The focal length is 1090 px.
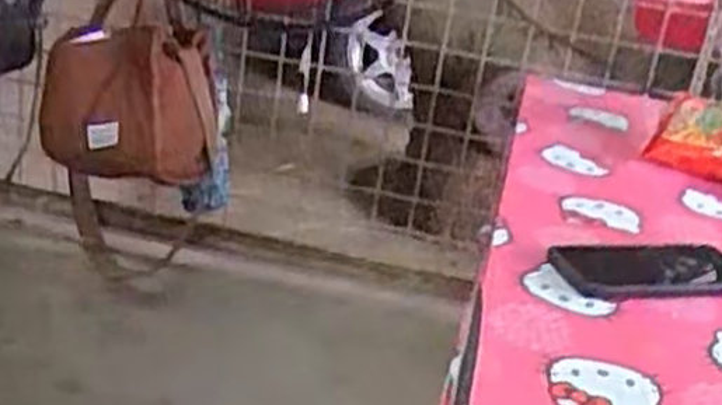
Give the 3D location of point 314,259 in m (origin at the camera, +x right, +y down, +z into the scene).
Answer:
(-0.069, 0.086, 1.625)

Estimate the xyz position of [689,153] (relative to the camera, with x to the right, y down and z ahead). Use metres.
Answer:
(0.352, -0.052, 1.172)

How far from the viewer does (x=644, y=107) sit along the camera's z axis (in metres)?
1.391

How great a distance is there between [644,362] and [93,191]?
1069 mm

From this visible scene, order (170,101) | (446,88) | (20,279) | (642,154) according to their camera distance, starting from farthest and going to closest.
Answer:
(20,279)
(446,88)
(170,101)
(642,154)

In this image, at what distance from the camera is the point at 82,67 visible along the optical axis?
144.9 cm

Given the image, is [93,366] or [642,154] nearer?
[642,154]

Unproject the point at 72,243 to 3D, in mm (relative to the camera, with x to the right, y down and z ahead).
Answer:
(-447, 63, 1678)

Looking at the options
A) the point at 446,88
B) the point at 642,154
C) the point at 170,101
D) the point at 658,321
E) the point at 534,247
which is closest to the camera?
the point at 658,321

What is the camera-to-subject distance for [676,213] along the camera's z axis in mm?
1075

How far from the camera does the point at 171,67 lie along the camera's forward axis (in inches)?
55.20

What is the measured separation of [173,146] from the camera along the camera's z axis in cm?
139.2

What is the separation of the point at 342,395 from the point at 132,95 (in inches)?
23.52

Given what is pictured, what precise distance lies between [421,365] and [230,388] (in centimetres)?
31.7

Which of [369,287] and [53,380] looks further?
[53,380]

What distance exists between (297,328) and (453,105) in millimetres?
421

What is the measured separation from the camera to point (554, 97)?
4.569ft

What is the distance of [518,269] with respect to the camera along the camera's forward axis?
90.4 centimetres

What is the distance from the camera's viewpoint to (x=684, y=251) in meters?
0.976

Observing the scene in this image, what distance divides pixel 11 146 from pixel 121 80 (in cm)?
45.4

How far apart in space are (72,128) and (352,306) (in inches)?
19.22

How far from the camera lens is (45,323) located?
1.759 metres
